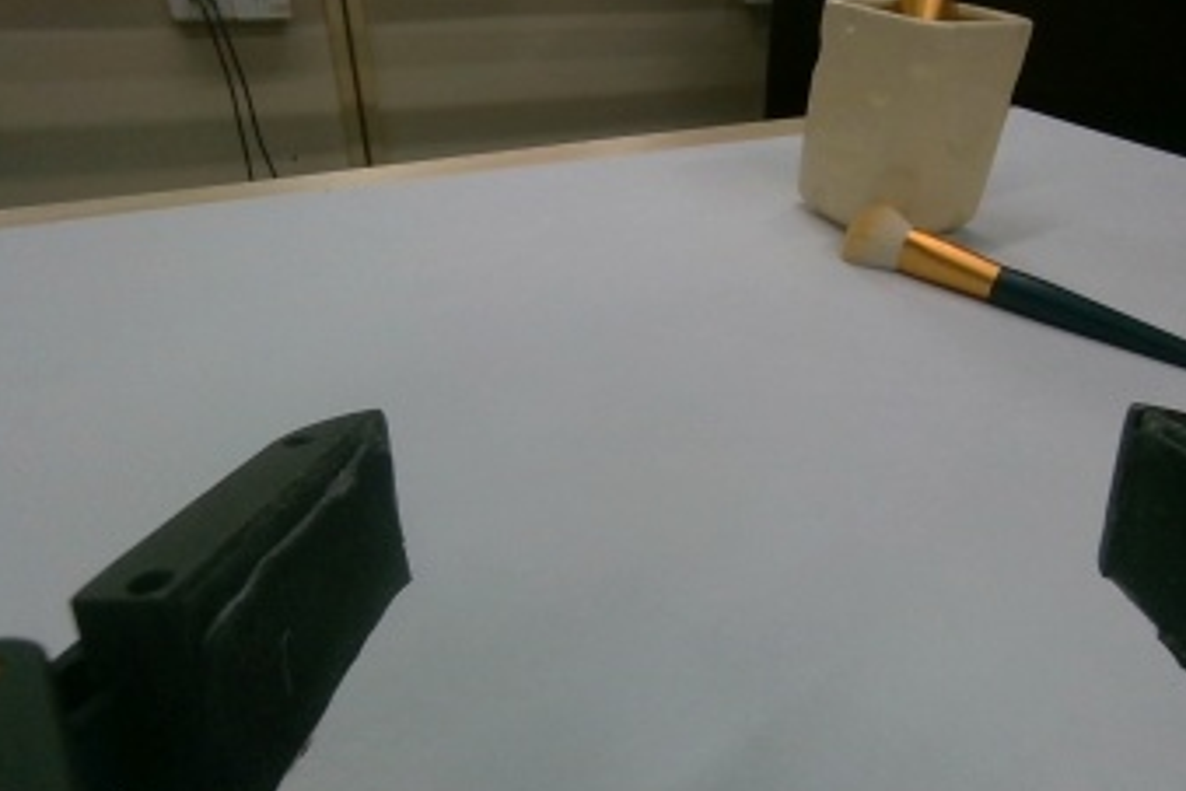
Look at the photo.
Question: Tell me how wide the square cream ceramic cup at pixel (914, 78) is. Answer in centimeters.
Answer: 9.9 cm

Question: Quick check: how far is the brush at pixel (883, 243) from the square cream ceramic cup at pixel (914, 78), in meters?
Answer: 0.076 m

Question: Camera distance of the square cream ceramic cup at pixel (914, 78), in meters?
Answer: 0.349 m

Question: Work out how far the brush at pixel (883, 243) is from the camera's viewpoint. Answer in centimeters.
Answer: 36.7 cm

